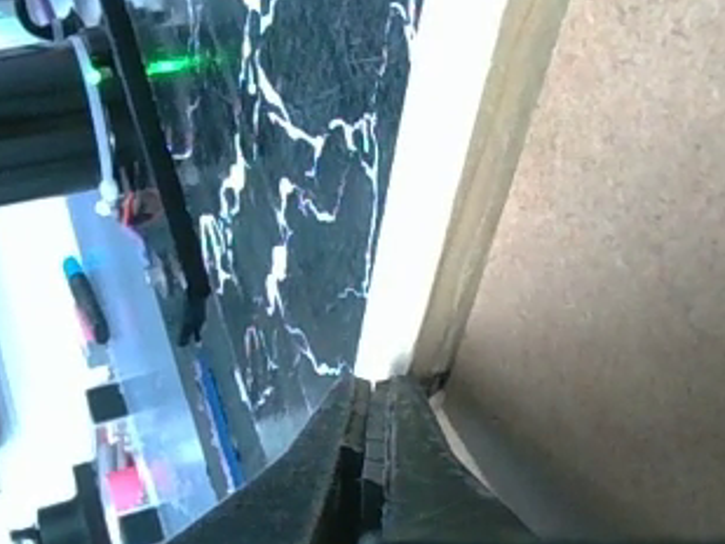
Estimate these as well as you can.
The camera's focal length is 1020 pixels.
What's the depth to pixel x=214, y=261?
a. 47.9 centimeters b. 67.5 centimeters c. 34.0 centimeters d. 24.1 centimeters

c. 34.0 centimeters

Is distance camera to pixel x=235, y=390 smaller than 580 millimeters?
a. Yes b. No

a. Yes

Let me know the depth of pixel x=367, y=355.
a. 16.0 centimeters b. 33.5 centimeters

a. 16.0 centimeters

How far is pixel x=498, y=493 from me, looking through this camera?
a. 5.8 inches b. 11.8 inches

a. 5.8 inches

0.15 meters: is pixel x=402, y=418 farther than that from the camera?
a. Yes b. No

b. No

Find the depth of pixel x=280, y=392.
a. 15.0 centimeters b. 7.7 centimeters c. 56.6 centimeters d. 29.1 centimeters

d. 29.1 centimeters

